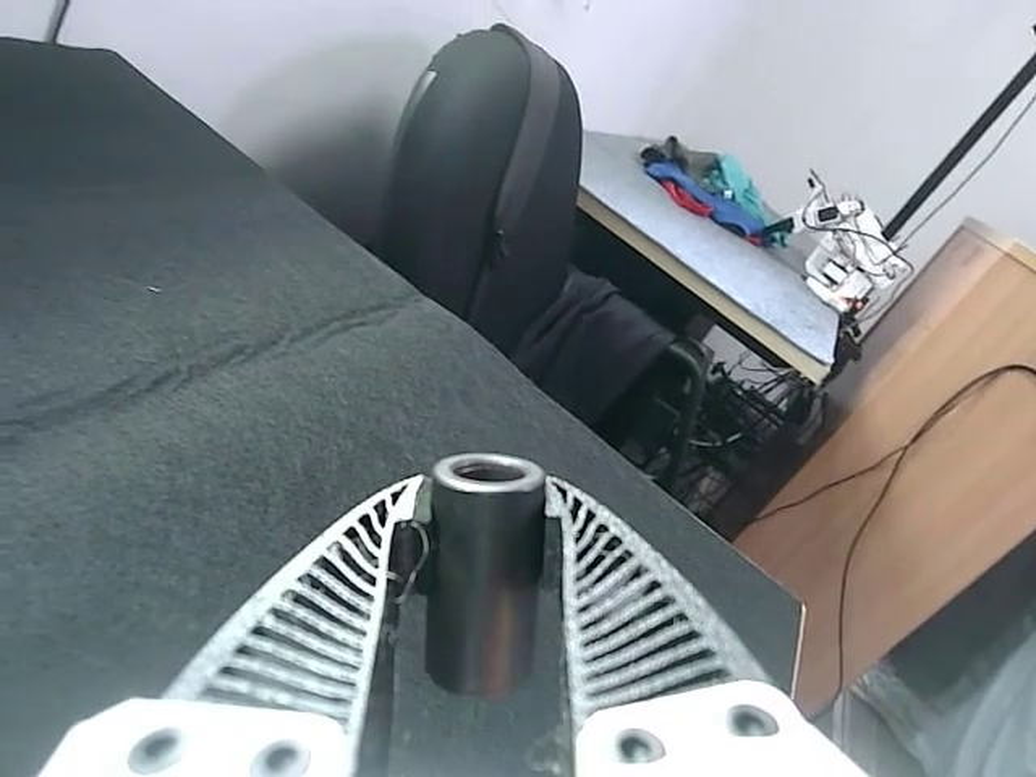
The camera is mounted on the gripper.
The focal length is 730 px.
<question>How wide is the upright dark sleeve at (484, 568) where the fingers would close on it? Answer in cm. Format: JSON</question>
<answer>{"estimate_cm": 1.9}</answer>
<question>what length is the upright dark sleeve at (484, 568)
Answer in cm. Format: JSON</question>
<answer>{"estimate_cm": 4.0}</answer>
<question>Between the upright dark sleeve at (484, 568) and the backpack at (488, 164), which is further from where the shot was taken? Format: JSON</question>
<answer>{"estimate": "backpack"}</answer>
